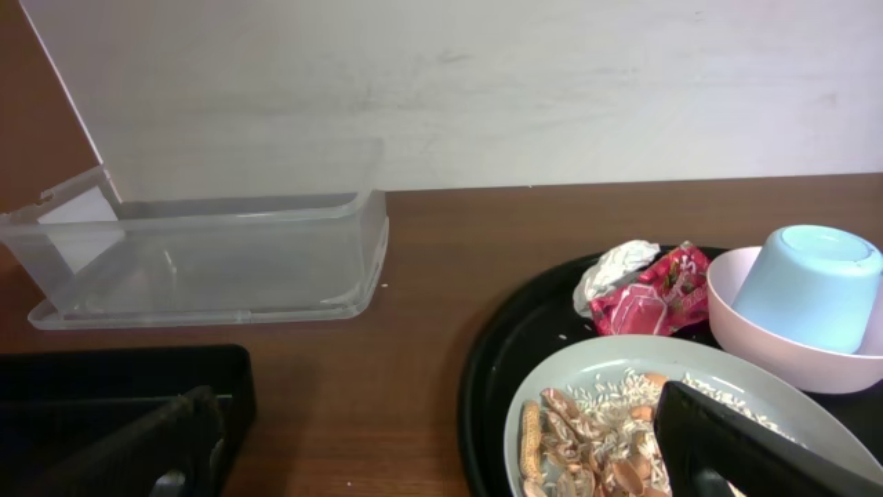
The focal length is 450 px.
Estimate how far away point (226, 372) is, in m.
0.309
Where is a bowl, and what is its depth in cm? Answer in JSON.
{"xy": [822, 372], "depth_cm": 26.5}
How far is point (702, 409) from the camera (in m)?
0.079
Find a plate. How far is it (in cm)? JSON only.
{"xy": [599, 358], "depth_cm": 31.1}
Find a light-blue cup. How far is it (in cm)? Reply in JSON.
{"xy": [807, 291], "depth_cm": 26.8}
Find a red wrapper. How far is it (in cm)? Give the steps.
Location: (660, 303)
Endpoints: (640, 275), (674, 330)
Apparent size = √((674 - 640)² + (330 - 275)²) = 65 px
Real size ≈ 4.8 cm
Depth = focal length × real size / apparent size = 450 × 4.8 / 65 = 33.2 cm
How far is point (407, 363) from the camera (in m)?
0.340
